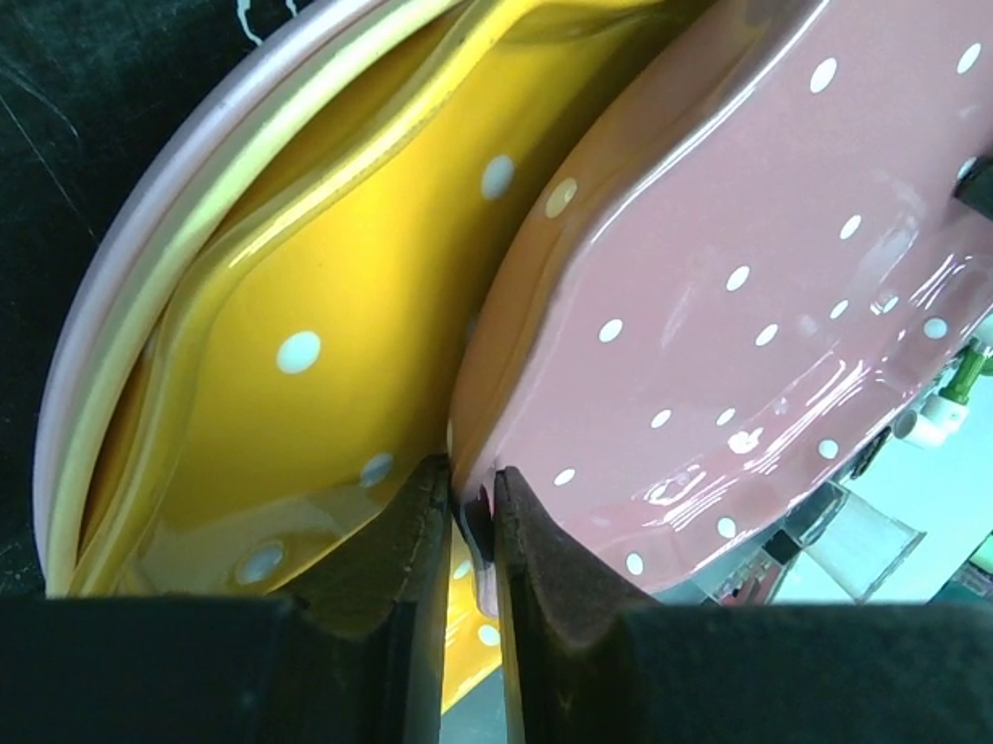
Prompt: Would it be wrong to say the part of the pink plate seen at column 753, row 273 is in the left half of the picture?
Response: Yes

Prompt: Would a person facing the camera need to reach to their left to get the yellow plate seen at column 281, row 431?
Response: No

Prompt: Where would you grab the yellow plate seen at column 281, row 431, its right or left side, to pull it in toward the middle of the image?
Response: Right

